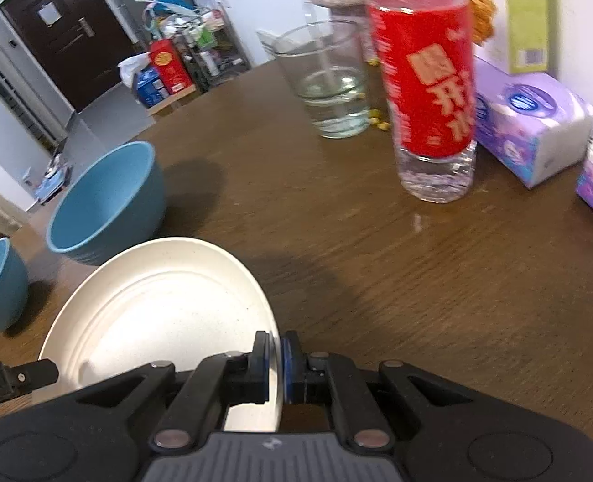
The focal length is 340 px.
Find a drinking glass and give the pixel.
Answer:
[328, 81]

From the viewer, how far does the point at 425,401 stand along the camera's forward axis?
6.6cm

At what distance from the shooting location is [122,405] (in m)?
0.061

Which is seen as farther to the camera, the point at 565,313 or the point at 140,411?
the point at 565,313

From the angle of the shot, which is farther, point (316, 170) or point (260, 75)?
point (260, 75)

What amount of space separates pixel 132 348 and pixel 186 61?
5.902ft

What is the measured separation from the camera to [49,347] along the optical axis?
18.1 centimetres

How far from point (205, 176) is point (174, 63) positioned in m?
1.515

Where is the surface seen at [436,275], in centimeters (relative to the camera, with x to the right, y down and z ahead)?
(9.7, 2.3, 22.0)

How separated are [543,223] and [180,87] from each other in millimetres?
1804

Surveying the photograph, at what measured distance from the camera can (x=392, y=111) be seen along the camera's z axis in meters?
0.214

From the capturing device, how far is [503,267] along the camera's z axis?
0.206 m

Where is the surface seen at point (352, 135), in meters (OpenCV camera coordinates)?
(0.058, -0.109, 0.334)

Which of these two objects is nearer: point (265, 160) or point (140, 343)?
point (140, 343)

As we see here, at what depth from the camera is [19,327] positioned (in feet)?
1.098

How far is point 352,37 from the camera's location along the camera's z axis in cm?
25.4

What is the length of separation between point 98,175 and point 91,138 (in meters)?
3.367

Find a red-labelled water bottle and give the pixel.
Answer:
(428, 90)

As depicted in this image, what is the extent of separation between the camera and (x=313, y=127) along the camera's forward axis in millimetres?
363
